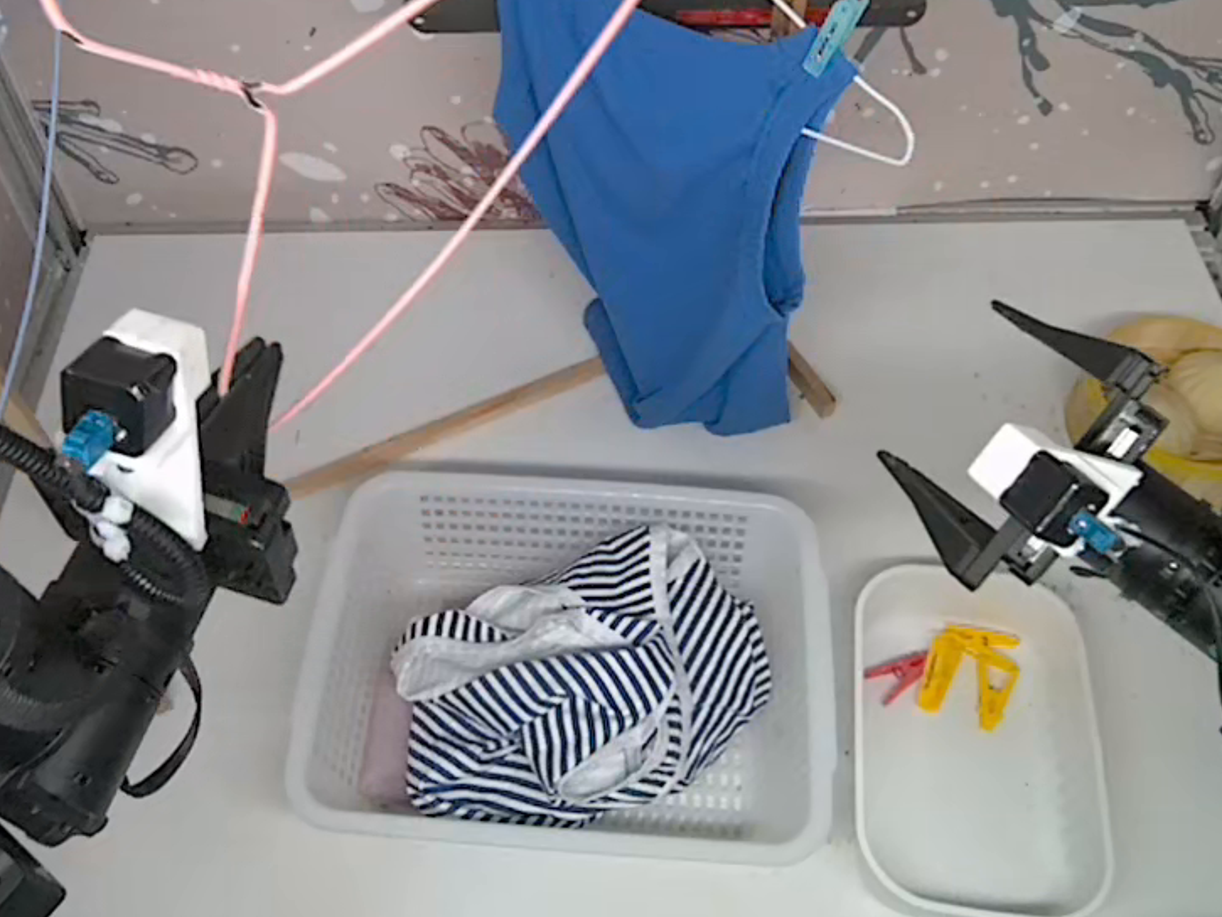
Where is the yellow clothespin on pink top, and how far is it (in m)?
(996, 671), 0.934 m
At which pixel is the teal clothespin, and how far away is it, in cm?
(836, 26), 70.9 cm
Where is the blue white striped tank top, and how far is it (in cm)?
(607, 688), 77.7 cm
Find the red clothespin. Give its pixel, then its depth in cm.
(902, 673), 92.2 cm
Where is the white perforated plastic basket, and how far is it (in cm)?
(391, 546), 92.1 cm
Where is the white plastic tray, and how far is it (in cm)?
(1010, 821), 86.4 cm
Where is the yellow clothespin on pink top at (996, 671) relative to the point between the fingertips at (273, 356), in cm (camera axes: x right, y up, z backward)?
45.6, -24.9, -37.7
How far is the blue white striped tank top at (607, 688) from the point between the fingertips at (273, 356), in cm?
34.5
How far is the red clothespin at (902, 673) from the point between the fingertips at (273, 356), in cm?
58.2
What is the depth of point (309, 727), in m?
0.808
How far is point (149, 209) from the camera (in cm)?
126.3
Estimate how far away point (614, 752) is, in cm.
78.0
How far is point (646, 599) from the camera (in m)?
0.855
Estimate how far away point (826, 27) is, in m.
0.715
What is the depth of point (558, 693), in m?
0.774
